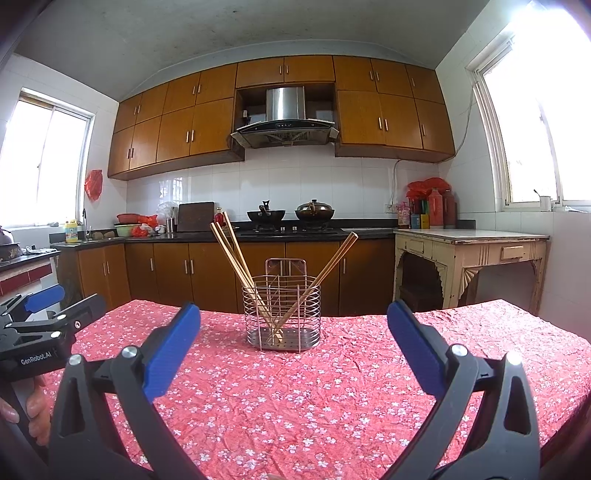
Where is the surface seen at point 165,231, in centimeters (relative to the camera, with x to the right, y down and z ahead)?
(-136.3, -9.8, 211.8)

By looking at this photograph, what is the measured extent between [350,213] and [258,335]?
5.856 feet

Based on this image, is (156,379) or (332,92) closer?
(156,379)

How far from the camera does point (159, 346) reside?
0.238 feet

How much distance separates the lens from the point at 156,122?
1.745 metres

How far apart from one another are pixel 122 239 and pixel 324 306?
1.852m

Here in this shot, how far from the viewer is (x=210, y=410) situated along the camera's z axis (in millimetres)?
224

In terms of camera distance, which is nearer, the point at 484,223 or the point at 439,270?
the point at 439,270

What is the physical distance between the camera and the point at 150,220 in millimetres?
2061

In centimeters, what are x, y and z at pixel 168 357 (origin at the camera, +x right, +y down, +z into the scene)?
(-5.3, 4.9, 7.5)

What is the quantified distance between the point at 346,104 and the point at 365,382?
192.4 cm

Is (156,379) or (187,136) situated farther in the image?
(187,136)

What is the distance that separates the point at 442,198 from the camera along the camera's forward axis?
1.626m

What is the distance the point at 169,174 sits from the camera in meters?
2.164

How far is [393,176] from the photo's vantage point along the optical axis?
199.6 centimetres

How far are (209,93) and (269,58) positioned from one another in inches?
25.82

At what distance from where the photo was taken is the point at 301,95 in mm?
1707

